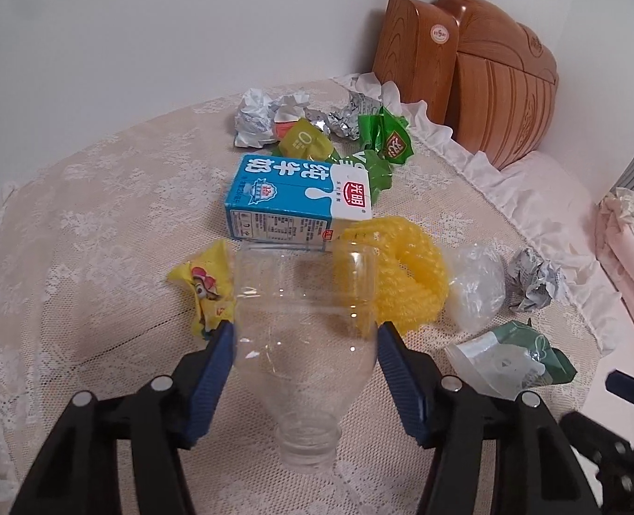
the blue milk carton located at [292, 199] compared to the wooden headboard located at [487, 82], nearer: blue milk carton
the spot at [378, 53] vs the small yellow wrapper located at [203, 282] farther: spot at [378, 53]
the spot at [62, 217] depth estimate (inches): 8.1
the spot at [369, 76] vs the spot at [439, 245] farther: spot at [369, 76]
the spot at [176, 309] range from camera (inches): 7.2
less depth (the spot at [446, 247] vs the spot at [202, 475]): spot at [202, 475]
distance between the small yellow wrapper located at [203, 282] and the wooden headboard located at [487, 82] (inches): 28.0
